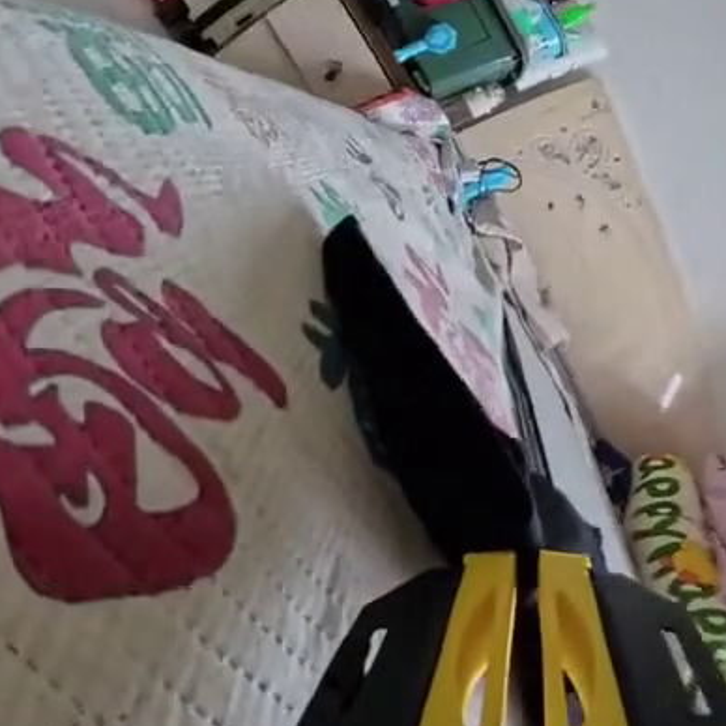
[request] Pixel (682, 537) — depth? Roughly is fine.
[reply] About 2.2 m
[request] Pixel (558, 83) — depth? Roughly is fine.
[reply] About 2.7 m
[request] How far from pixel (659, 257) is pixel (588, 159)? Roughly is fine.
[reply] About 0.7 m
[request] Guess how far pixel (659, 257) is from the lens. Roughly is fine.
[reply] About 2.8 m
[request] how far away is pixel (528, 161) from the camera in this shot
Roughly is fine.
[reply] About 2.8 m
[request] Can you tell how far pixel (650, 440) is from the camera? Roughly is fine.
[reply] About 3.1 m
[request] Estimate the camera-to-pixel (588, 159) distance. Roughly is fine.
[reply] About 2.7 m
